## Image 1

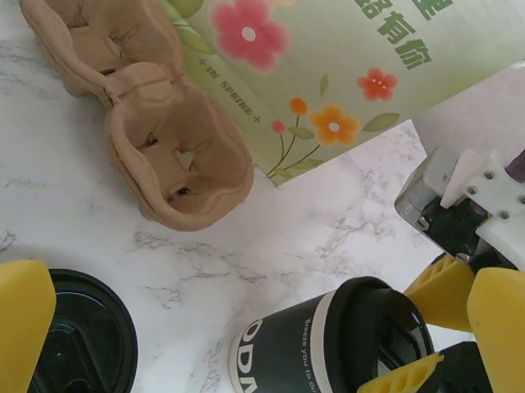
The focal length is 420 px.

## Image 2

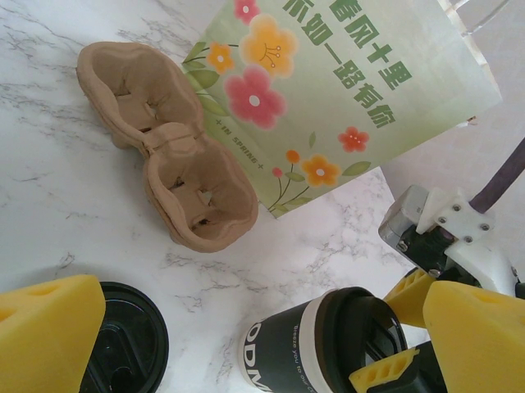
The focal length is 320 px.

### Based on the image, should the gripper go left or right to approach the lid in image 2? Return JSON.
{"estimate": "left"}

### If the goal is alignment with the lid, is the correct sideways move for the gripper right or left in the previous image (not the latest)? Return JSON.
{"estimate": "left"}

